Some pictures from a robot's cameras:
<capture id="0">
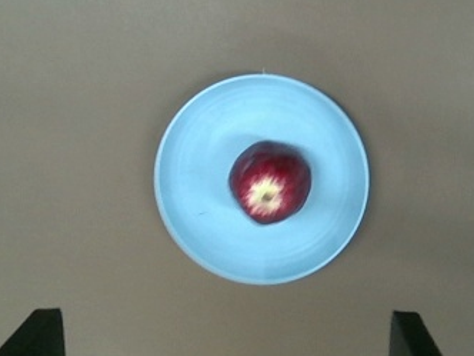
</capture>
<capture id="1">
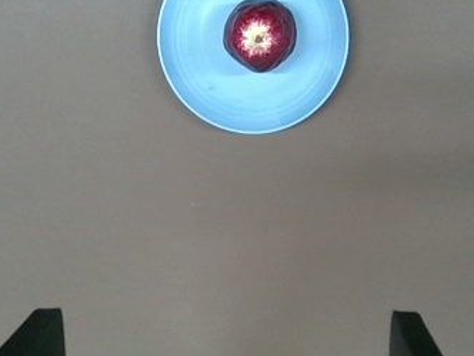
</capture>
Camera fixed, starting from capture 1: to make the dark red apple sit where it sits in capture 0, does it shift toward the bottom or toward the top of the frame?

toward the bottom

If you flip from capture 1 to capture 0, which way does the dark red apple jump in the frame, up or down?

down

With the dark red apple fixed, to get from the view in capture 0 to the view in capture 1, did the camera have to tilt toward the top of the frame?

no

